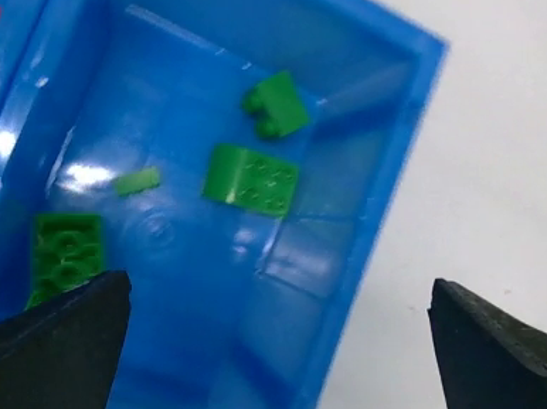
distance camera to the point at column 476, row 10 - 37.9 centimetres
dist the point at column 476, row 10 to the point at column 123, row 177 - 26.1 centimetres
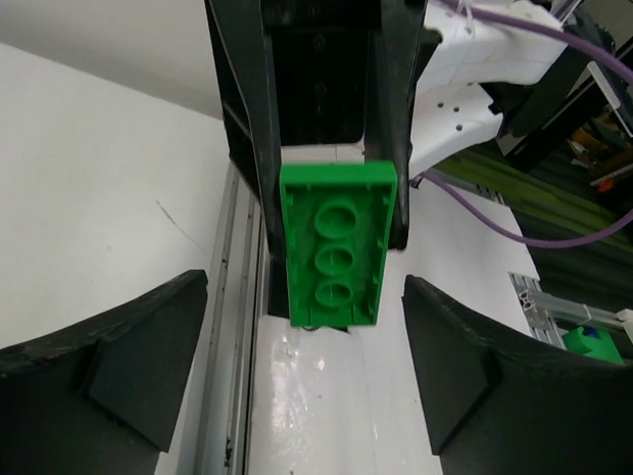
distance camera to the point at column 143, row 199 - 52.4 centimetres
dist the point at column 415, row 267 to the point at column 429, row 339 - 58.6 centimetres
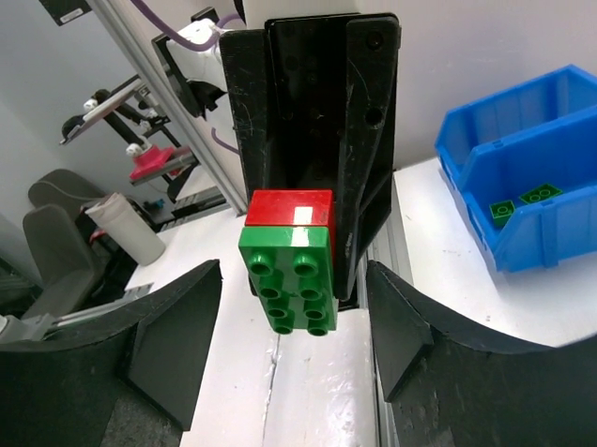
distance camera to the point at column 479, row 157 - 51.9 centimetres
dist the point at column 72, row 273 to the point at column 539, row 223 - 223.6 centimetres
